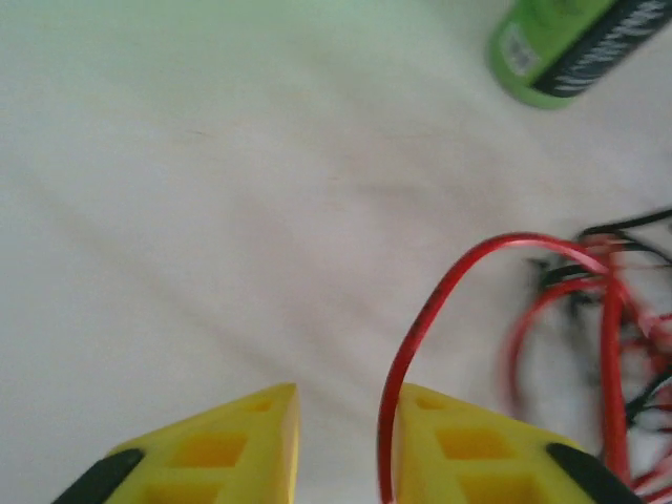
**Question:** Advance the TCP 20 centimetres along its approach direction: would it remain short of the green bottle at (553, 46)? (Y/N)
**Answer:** N

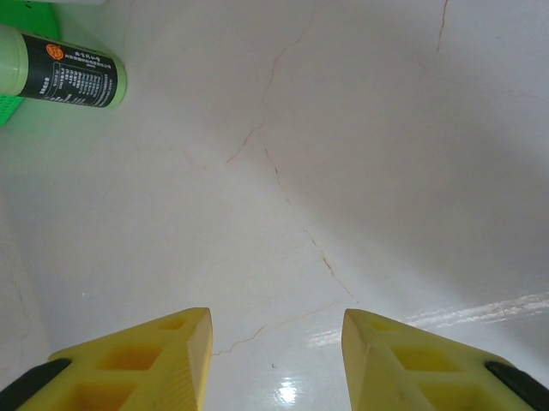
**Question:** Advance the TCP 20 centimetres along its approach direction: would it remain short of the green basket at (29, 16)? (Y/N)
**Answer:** Y

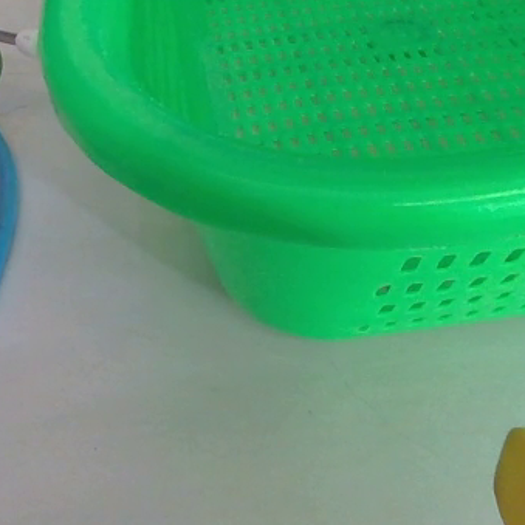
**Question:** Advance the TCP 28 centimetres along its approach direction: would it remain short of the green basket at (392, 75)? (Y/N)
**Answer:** N

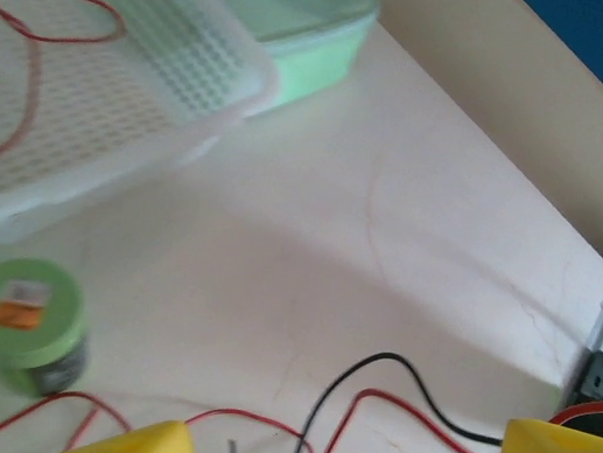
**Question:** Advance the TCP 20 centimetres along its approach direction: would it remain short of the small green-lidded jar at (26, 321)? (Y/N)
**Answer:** N

